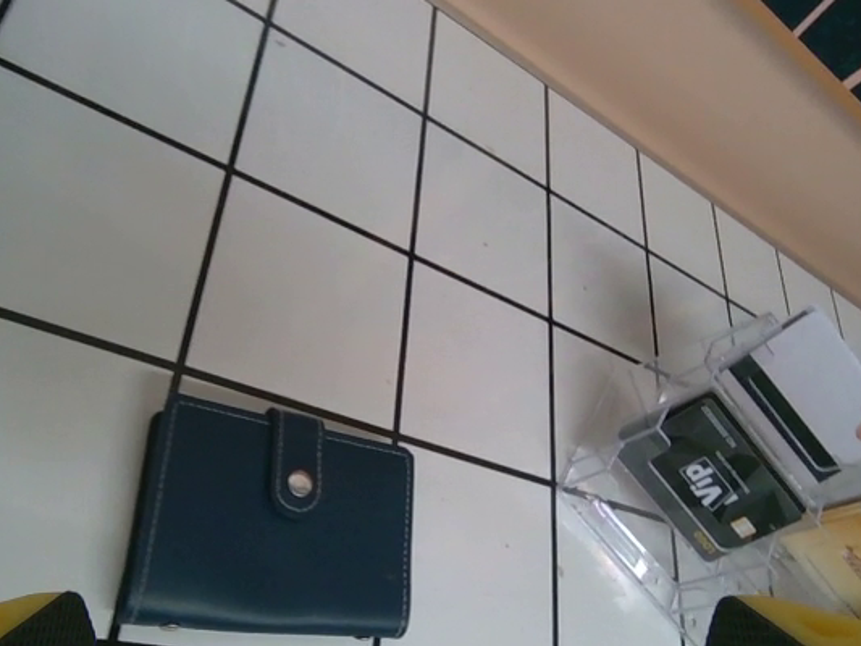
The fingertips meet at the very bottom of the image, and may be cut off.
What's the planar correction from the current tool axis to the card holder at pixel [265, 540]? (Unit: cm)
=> The alignment correction needed for the card holder at pixel [265, 540] in gripper coordinates is 4.6 cm to the left and 7.5 cm down.
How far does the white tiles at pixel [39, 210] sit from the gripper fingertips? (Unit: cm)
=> approx 21.7 cm
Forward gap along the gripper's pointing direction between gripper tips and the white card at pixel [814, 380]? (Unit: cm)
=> About 23.8 cm, forward only.
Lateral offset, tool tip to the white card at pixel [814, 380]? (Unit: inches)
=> Something like 8.8 in to the right.
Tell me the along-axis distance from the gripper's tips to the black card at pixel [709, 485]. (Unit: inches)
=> That'd be 8.6 in.
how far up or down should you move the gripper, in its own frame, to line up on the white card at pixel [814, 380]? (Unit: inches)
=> The gripper's vertical error to the white card at pixel [814, 380], expressed in its own frame, is 2.9 in down.
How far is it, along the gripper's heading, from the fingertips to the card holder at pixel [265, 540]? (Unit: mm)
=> 109 mm ahead.
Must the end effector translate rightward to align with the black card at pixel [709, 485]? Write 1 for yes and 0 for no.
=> 1
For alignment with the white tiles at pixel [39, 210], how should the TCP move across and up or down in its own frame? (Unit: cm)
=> Move the gripper 13.2 cm to the left and 2.8 cm up.
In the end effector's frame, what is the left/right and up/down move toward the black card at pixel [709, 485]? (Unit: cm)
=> To center the black card at pixel [709, 485] on the tool axis, the gripper moves 17.1 cm to the right and 12.7 cm down.
